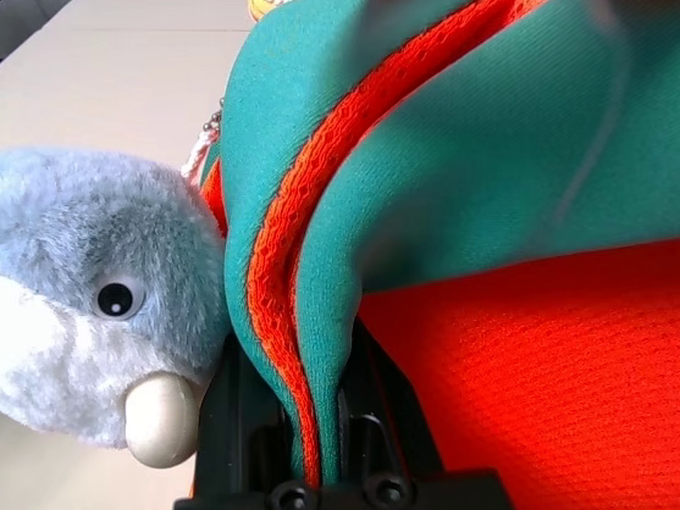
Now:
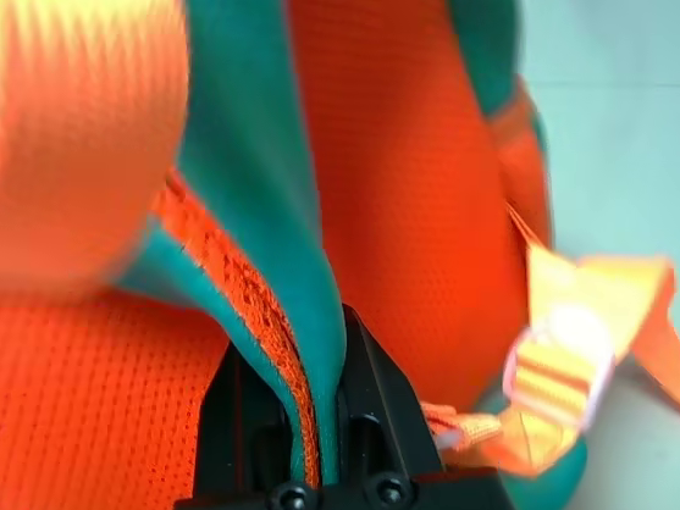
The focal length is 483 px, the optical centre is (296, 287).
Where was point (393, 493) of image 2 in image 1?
on the gripper
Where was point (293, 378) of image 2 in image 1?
moved
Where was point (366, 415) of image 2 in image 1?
on the gripper
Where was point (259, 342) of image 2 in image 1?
moved
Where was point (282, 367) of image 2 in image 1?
moved
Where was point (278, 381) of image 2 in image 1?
moved
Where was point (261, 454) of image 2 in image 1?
on the gripper
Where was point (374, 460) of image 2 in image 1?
on the gripper
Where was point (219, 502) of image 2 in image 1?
on the gripper
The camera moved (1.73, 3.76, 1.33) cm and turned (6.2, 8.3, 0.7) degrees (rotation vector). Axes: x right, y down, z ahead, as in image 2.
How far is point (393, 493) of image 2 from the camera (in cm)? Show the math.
Match in image 1: it moves with the camera, so can't triangulate
Estimated depth ≈ 7.2 cm
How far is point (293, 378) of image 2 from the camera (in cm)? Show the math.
Match in image 1: it moved, so can't triangulate
Estimated depth ≈ 8.9 cm
